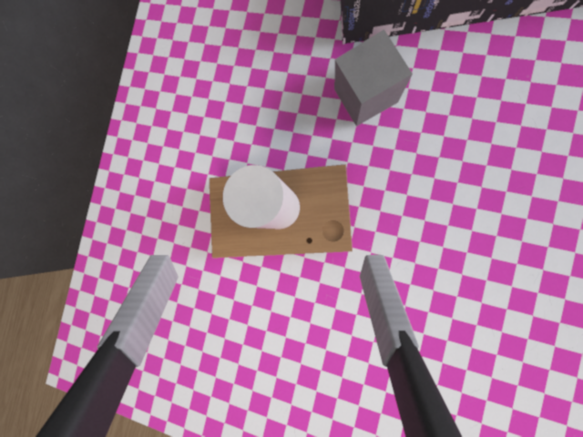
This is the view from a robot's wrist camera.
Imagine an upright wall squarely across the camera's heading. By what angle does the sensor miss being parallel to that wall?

80°

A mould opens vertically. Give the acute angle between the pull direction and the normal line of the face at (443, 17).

90°

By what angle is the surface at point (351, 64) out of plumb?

90°

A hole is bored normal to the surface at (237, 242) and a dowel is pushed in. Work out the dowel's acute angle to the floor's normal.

0°

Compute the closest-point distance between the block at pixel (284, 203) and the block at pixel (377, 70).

3.8 centimetres

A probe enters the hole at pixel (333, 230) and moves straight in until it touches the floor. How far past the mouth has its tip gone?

0.3 centimetres

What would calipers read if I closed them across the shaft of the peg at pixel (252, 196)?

3.3 centimetres

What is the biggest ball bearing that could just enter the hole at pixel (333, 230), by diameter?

1.6 centimetres

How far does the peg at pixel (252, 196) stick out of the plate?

6.5 centimetres

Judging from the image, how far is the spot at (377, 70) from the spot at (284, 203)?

11.8 centimetres

